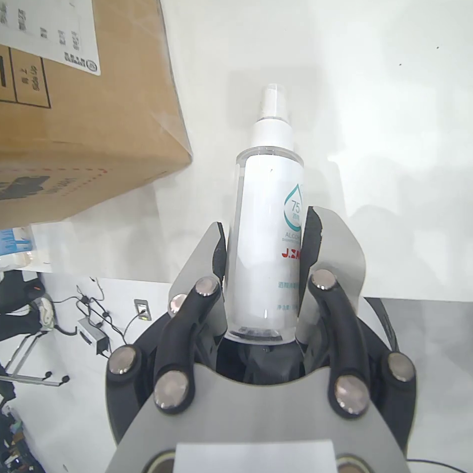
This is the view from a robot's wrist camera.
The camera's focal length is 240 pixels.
Ignoring left and right, is the box at (53, 139) up or down from the bottle at (263, 243) in the picture?
(A) up (B) down
Answer:
(A)
Left or right: which way does the box at (53, 139) travel to reach the bottle at (263, 243) in this shot?
(A) left (B) right
Answer:
(B)
is the bottle at (263, 243) less than 50 millimeters across
(A) Yes (B) No
Answer:
(A)
